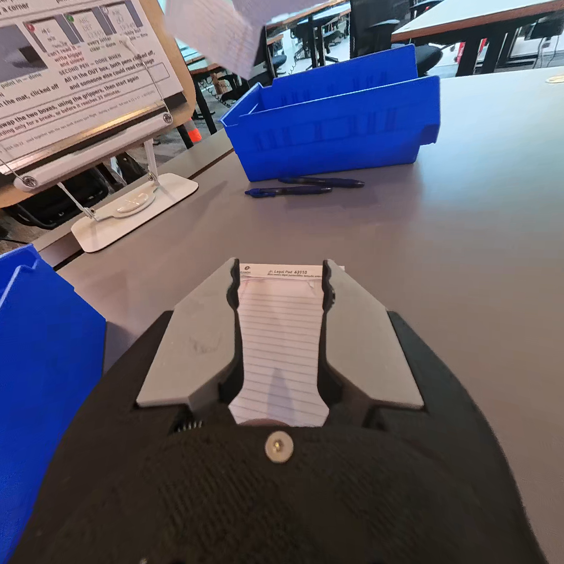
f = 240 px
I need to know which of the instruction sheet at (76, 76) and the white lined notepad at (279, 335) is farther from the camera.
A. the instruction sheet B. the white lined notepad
A. the instruction sheet
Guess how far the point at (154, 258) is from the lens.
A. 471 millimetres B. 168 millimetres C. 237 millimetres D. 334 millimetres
D. 334 millimetres
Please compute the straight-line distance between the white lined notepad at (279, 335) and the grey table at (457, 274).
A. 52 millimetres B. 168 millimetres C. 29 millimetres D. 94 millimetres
B. 168 millimetres
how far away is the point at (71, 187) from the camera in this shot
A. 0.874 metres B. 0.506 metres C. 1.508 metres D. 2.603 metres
C. 1.508 metres
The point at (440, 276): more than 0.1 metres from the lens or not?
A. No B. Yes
B. Yes
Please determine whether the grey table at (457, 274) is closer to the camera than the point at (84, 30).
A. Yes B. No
A. Yes
